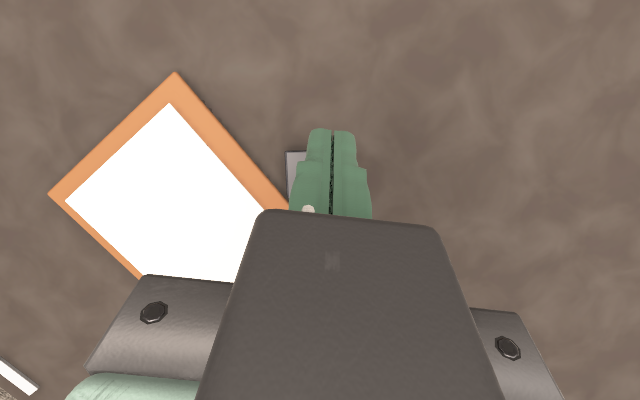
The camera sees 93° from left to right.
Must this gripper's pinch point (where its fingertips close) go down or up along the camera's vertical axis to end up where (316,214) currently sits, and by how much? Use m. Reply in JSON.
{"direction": "down", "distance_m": 0.033}

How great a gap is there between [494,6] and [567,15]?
0.056 meters

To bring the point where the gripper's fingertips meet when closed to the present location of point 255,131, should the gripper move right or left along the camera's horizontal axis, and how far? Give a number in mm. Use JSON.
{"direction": "left", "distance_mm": 59}

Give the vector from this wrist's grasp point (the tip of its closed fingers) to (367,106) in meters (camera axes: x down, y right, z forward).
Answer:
(-0.045, 0.032, 0.082)

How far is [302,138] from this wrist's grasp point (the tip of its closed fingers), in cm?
9.4

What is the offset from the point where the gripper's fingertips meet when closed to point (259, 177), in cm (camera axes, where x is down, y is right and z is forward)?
(1.1, -5.7, 9.4)

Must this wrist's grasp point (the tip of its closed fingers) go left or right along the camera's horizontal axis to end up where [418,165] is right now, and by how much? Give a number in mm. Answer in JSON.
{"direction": "right", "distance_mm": 78}

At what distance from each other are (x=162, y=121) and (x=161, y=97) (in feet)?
0.061

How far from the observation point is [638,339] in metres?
0.308

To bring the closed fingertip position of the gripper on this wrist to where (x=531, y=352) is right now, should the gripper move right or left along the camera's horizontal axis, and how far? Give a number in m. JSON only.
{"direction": "right", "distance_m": 0.034}

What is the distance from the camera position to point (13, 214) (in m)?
0.276

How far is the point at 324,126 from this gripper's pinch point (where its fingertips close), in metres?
0.092

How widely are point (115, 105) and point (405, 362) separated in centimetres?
29.4

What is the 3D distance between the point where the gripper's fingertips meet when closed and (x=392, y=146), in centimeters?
10.7

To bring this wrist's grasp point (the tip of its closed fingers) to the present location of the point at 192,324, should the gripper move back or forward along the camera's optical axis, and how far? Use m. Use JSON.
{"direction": "back", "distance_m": 0.110}

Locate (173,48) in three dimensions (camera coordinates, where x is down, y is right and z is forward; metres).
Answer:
(-0.117, -0.113, 0.237)

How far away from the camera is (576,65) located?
0.783 ft

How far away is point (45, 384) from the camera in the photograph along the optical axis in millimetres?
329

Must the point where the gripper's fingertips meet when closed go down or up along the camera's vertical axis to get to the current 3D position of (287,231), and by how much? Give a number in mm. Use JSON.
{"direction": "down", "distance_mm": 35}

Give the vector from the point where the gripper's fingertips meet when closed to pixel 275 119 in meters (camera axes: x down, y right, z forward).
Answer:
(-0.036, -0.042, 0.086)
